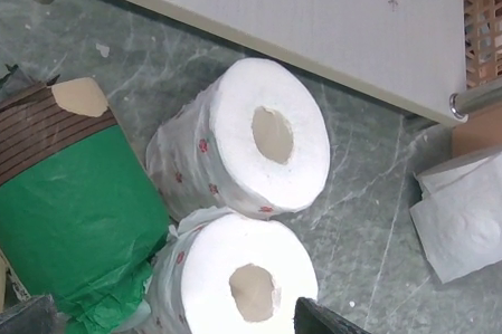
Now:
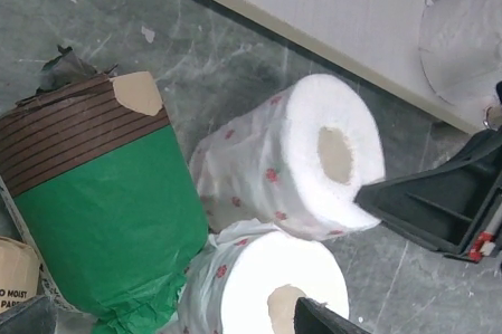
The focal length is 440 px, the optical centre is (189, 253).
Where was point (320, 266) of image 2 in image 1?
[281, 244]
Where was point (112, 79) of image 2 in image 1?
[50, 86]
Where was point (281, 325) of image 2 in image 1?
[247, 305]
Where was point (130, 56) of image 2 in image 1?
[87, 71]
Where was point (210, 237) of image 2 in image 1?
[171, 228]
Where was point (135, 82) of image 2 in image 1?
[76, 87]
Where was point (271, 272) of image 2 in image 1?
[229, 253]
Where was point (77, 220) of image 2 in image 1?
[32, 220]
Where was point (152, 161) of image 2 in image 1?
[99, 158]
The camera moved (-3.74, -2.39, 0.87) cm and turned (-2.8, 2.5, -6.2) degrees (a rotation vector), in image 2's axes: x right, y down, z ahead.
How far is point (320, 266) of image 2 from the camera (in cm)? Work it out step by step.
In image 1: (281, 244)
Lens distortion: small
Without the rotation = (281, 244) rotated by (2.8, -2.5, 6.2) degrees = (263, 232)
Parallax in x = 263 − 320 = -57 px
Pixels from centre = 263 − 189 = 74 px
Depth = (focal length × move right − pixels from centre × move ahead) ÷ parallax = (440 × (-3.74) − 74 × 0.87) ÷ (-57) = (-1645.6 − 64.38) ÷ (-57) = -1709.98 ÷ (-57) = 30.0 cm
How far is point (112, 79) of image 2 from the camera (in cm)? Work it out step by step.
In image 1: (50, 86)
Lens distortion: small
Without the rotation = (50, 86) rotated by (2.8, -2.5, 6.2) degrees = (46, 43)
Parallax in x = 46 − 112 = -66 px
Pixels from centre = 46 − 189 = -143 px
Depth = (focal length × move right − pixels from centre × move ahead) ÷ parallax = (440 × (-3.74) − (-143) × 0.87) ÷ (-66) = (-1645.6 − (-124.41)) ÷ (-66) = -1521.19 ÷ (-66) = 23.0 cm
